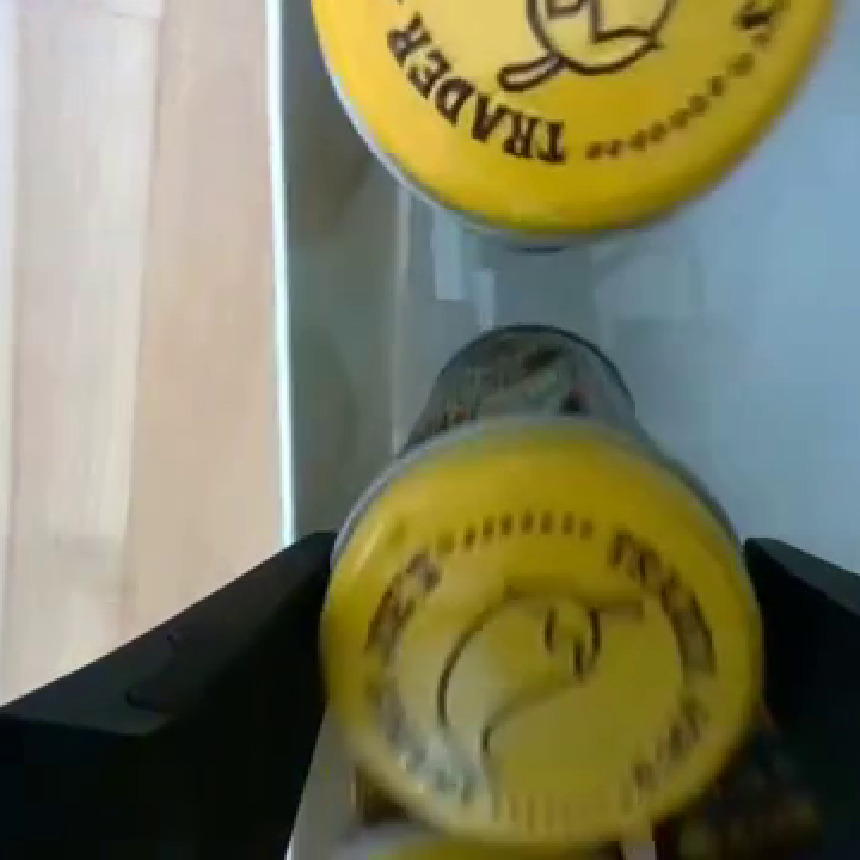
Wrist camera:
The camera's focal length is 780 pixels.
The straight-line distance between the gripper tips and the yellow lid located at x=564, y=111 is 62 millimetres.
